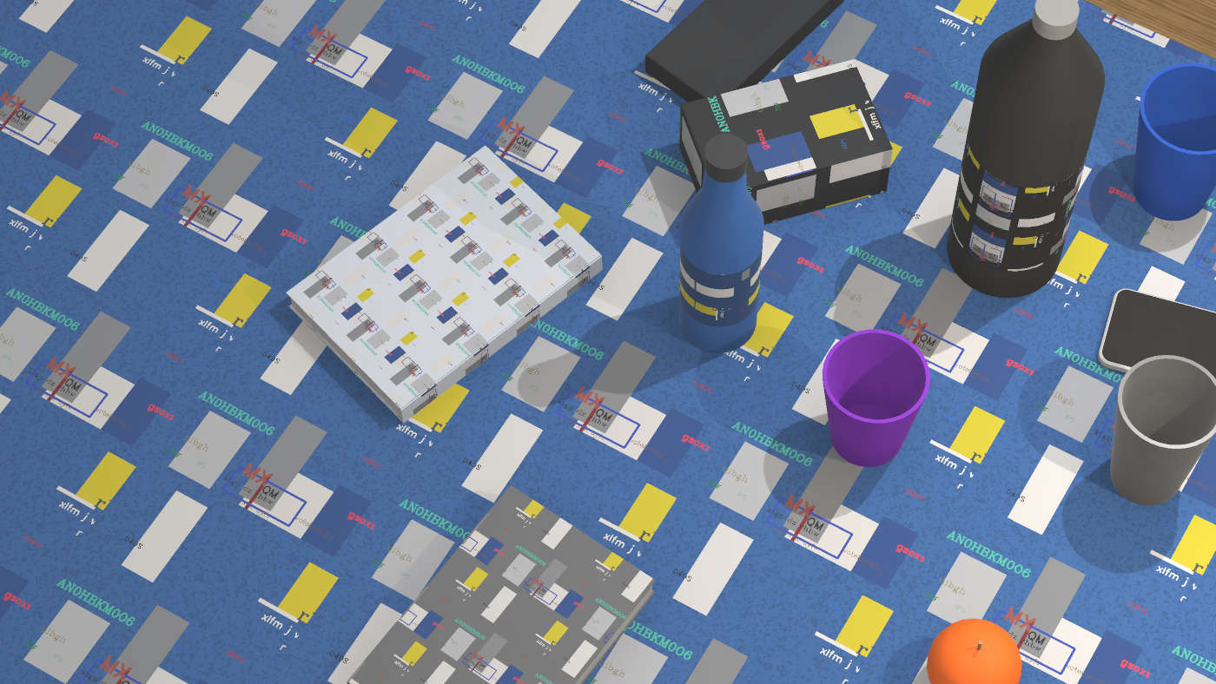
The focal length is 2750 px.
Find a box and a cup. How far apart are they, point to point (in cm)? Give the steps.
Box: pixel (796, 140), depth ~ 211.3 cm
Cup: pixel (873, 391), depth ~ 205.1 cm
Gap in the image plane ~ 19.9 cm
Depth gap = 211.3 - 205.1 = 6.2 cm
Total distance = sqrt(gap in the image plane**2 + depth gap**2) = sqrt(19.9**2 + 6.2**2) = 20.8 cm
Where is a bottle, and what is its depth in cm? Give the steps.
Location: (721, 253)
Edge pixels: (680, 241), (762, 245)
Size in the image = sqrt((762 - 680)**2 + (245 - 241)**2) = 82 px
Physical size ~ 5.9 cm
Distance from the camera = focal length * physical size / size in the image = 2750 * 5.9 / 82 = 197.9 cm
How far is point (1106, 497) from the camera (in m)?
2.028
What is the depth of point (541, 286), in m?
2.097
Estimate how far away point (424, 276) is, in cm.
210.2
